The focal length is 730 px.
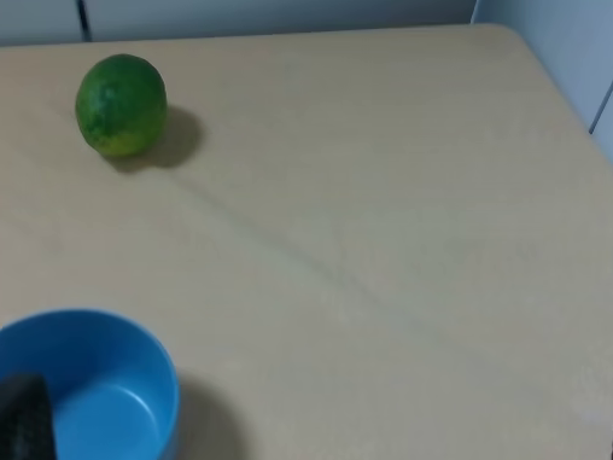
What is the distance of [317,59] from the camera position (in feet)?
2.167

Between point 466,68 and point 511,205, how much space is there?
0.578ft

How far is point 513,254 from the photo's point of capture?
519 millimetres

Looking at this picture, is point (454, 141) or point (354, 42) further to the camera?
point (354, 42)

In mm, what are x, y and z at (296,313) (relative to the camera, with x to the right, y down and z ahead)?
(-7, 53, 468)

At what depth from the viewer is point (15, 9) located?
0.645 meters

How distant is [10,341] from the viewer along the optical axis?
14.92 inches

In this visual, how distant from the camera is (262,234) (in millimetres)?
512

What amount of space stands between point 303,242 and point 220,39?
0.829 ft

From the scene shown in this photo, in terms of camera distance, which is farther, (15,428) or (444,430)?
(444,430)

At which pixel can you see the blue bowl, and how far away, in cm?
[107, 322], 38.9 cm

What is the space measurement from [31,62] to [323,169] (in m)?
0.265

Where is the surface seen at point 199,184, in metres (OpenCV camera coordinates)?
(-0.078, -0.034, 0.541)

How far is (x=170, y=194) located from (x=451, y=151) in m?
0.226

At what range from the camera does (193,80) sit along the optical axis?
2.047 feet

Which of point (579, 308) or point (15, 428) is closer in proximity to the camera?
point (15, 428)

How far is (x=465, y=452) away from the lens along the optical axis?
16.17 inches

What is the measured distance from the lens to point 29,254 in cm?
48.1
